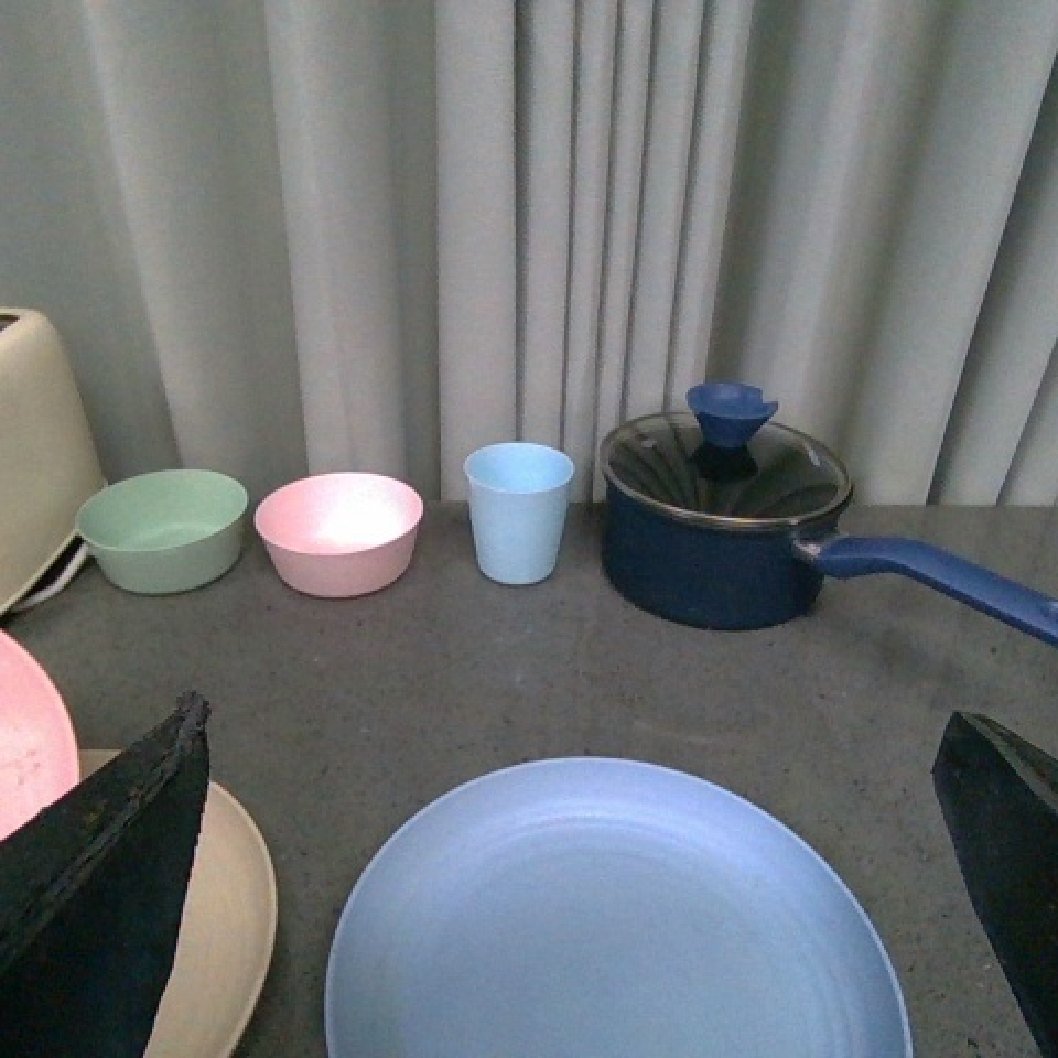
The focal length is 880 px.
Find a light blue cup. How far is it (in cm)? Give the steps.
Location: (521, 519)
Edge pixels: (520, 444), (520, 583)
Span in the image = 583 − 444 = 139 px
Real span ≈ 10.1 cm
Distance from the camera = focal length × real span / span in the image = 880 × 10.1 / 139 = 63.9 cm
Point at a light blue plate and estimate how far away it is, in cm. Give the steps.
Location: (585, 904)
Edge pixels: (344, 908), (860, 908)
Span in the image = 860 − 344 = 516 px
Real span ≈ 21.6 cm
Distance from the camera = focal length × real span / span in the image = 880 × 21.6 / 516 = 36.8 cm
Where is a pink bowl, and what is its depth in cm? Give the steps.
Location: (340, 530)
Edge pixels: (261, 534), (415, 534)
Span in the image = 415 − 261 = 154 px
Real span ≈ 11.1 cm
Distance from the camera = focal length × real span / span in the image = 880 × 11.1 / 154 = 63.4 cm
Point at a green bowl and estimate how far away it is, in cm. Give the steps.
Location: (133, 523)
Edge pixels: (78, 532), (243, 532)
Span in the image = 243 − 78 = 165 px
Real span ≈ 11.3 cm
Distance from the camera = focal length × real span / span in the image = 880 × 11.3 / 165 = 60.3 cm
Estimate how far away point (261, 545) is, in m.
0.654
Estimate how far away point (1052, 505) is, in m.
0.727
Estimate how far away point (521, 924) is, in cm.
38.1
